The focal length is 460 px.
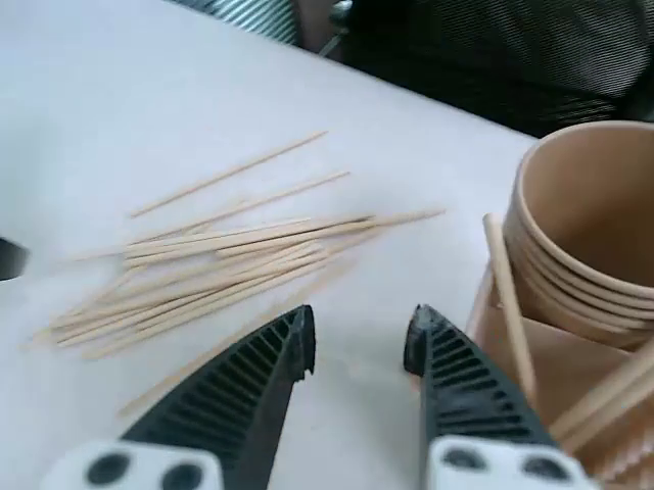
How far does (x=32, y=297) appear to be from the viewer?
0.323 meters

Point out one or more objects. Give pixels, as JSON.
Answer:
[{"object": "cups", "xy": [593, 235]}]

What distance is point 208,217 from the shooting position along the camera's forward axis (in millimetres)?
360

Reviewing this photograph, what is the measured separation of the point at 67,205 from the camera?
1.218 ft

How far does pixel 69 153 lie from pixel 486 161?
358 mm

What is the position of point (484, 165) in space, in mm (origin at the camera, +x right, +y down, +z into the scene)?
(139, -62, 396)

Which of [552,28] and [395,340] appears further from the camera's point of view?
[552,28]

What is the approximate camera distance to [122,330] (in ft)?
1.019

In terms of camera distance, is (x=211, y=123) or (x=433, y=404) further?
(x=211, y=123)

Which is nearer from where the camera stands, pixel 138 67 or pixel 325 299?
pixel 325 299

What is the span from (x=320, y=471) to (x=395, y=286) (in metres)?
0.132

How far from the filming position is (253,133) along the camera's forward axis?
416 millimetres

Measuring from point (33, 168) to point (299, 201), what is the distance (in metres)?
0.225

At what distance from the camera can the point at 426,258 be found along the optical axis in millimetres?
350

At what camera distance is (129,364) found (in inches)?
11.76

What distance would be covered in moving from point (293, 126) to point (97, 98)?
0.188 metres

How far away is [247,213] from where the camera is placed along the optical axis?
0.367 meters

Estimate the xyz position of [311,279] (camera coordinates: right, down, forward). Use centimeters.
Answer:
(-0.8, 3.0, 33.9)
